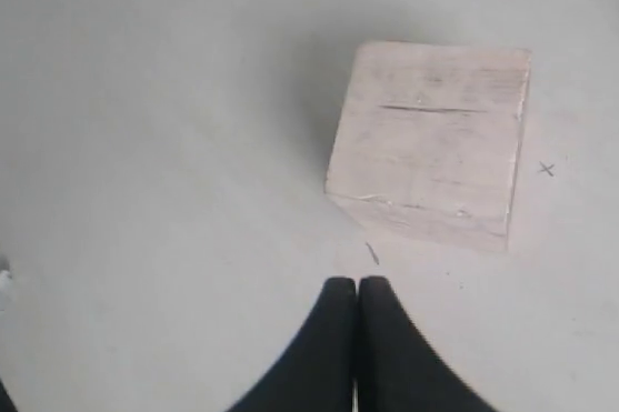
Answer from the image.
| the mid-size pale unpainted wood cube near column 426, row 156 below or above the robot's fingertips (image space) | above |
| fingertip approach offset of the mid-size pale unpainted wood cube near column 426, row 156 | 4.6 in |
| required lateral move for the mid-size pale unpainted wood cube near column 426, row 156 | right |
